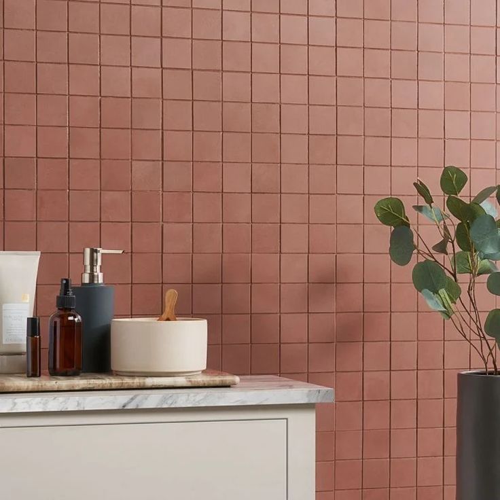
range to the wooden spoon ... 182 centimeters
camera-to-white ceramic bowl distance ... 173 centimeters
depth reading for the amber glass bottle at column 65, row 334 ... 176 centimeters
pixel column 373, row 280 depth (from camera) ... 208 centimeters
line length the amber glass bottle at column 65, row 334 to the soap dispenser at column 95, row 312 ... 7 centimeters
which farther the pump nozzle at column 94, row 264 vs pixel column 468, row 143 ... pixel column 468, row 143
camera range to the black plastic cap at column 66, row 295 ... 175 centimeters
